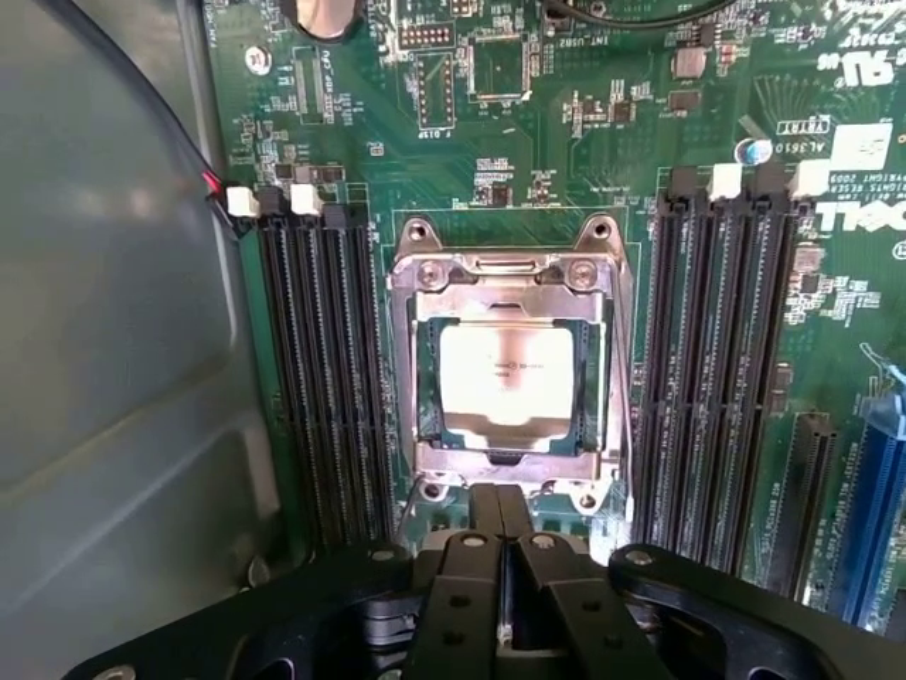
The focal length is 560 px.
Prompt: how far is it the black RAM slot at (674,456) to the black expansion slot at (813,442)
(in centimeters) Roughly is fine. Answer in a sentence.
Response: The distance is about 4 centimetres.

